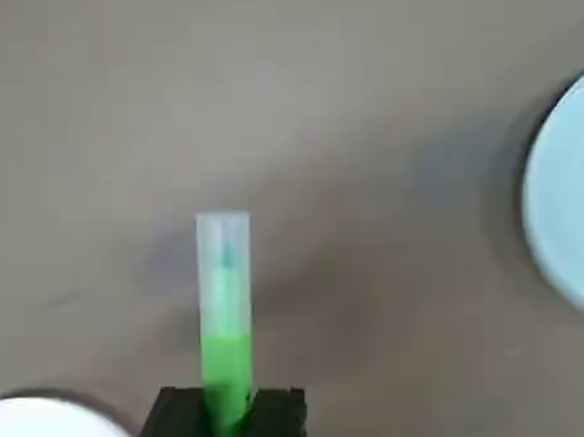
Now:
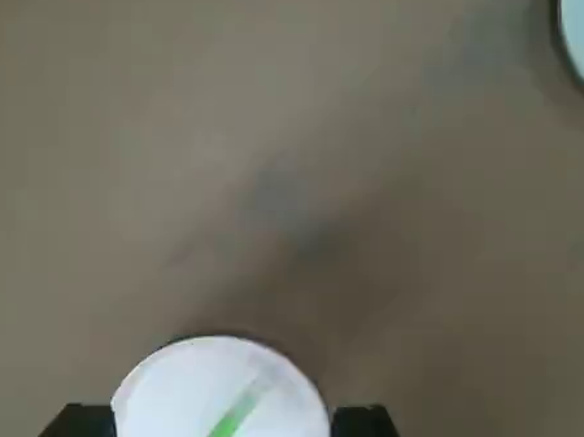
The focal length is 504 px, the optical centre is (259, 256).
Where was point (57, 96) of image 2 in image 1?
out of view
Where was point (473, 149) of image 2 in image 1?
[396, 283]
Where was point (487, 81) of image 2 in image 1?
[431, 215]
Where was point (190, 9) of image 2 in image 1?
[127, 44]
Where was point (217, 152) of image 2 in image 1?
[118, 207]
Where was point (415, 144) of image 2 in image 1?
[336, 261]
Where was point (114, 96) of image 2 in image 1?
[20, 115]
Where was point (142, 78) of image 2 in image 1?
[55, 104]
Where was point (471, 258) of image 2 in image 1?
[363, 395]
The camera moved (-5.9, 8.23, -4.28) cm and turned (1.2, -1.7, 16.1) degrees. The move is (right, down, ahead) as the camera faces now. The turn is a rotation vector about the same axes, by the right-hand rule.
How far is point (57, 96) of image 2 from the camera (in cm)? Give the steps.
In image 1: out of view, so can't triangulate
Depth by eye ≈ 38.6 cm
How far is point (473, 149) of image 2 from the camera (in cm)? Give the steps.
In image 1: (396, 283)
Lens distortion: small
With the camera's turn undone = (396, 283) rotated by (-1.2, 1.7, -16.1) degrees = (416, 252)
Disparity in y = 252 − 149 = 103 px
Pixels from centre = 252 − 256 = -4 px
Depth = (focal length × move down − pixels from centre × move ahead) / disparity = (504 × 8.23 − (-4) × (-4.28)) / 103 = (4147.92 − 17.12) / 103 = 4130.8 / 103 = 40.1 cm
